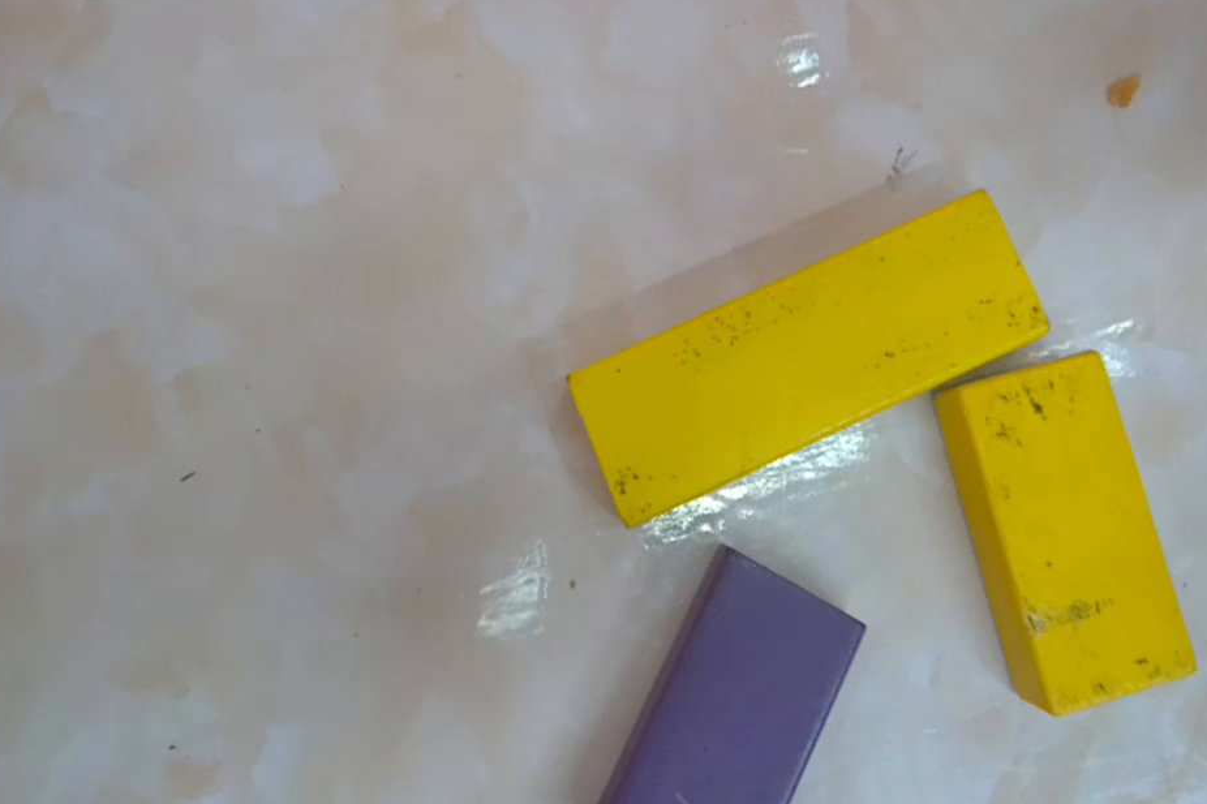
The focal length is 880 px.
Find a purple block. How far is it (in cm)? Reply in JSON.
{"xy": [718, 747], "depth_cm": 15.7}
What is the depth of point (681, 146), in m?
0.186
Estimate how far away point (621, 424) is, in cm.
16.3
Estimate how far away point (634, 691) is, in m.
0.172
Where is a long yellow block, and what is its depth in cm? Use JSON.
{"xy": [808, 355], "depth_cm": 16.6}
